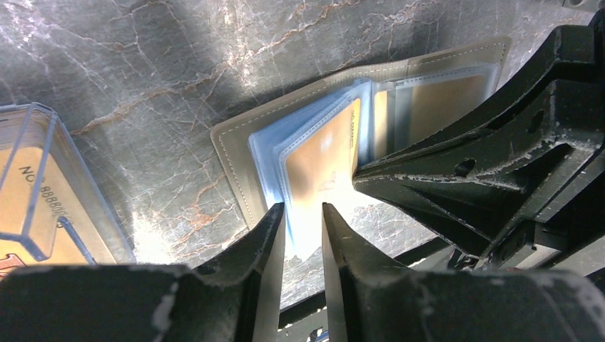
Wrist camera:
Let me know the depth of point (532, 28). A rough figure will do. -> 196 mm
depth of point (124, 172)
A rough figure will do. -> 130 mm
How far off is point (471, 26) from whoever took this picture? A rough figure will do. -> 171 mm
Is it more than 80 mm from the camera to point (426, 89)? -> Yes
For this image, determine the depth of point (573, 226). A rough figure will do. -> 112 mm
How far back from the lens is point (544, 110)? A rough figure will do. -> 89 mm
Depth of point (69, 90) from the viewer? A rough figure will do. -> 104 mm
